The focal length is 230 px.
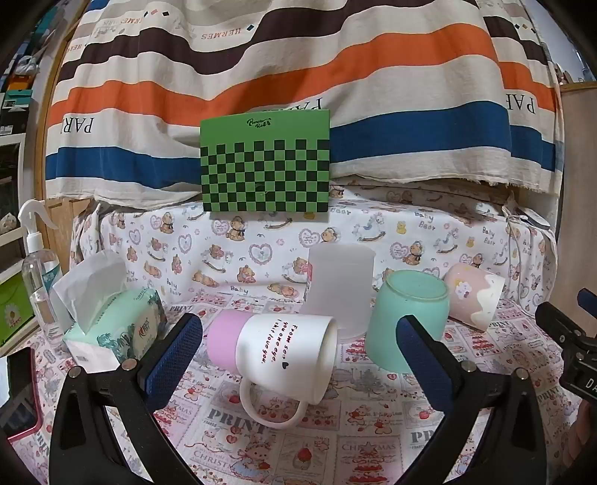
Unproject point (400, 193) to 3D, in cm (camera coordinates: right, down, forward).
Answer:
(19.3, -10.3, 38.9)

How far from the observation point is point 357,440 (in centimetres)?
13.1

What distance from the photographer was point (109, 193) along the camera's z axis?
0.312 metres

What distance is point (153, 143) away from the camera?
0.307 meters

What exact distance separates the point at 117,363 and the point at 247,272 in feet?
0.749

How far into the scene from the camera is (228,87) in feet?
0.990

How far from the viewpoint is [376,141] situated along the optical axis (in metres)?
0.307

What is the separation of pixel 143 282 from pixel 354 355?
41.7 centimetres

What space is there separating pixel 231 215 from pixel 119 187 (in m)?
0.235

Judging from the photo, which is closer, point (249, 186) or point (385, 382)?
point (385, 382)

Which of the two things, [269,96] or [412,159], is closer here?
[412,159]

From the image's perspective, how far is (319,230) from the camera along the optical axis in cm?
31.3

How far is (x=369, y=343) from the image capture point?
23.2 cm

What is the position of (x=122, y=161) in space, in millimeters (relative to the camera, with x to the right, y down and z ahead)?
(-315, -158, 302)

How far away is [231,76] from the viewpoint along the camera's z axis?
0.296 metres

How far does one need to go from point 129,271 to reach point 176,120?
1.019 feet

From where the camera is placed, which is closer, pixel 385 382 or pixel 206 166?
pixel 385 382
